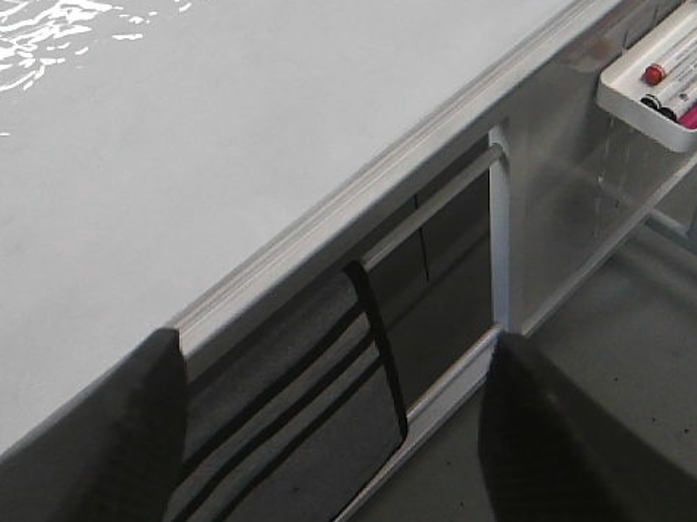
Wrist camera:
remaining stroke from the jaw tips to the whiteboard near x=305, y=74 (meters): 0.24
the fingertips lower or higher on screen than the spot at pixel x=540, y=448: higher
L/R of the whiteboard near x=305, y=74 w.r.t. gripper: left
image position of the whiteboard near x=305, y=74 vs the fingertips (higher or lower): higher
